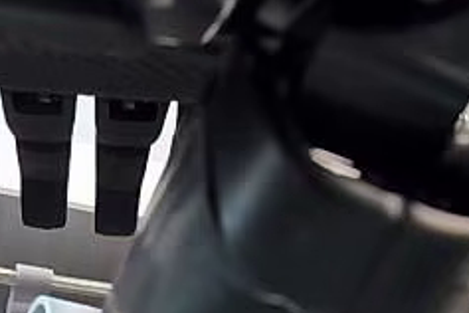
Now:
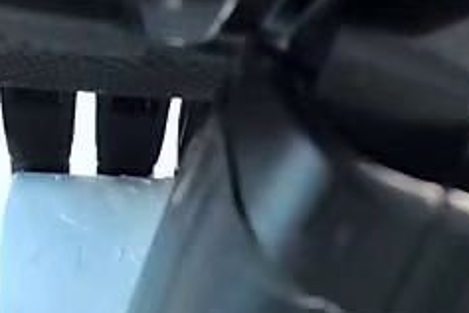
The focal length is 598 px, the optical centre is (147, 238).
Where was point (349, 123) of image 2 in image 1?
on the gripper
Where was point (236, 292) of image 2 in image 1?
moved
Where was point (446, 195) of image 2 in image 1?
on the gripper
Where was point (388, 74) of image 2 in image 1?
on the gripper
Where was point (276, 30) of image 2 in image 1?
on the gripper
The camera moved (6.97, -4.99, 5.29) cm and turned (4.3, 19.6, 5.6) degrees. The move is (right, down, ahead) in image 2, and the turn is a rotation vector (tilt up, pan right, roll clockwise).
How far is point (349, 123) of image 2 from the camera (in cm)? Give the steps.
In image 1: it moves with the camera, so can't triangulate
Depth by eye ~ 5.4 cm
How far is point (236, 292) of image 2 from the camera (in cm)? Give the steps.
In image 1: it moved, so can't triangulate
Depth by eye ~ 5.4 cm
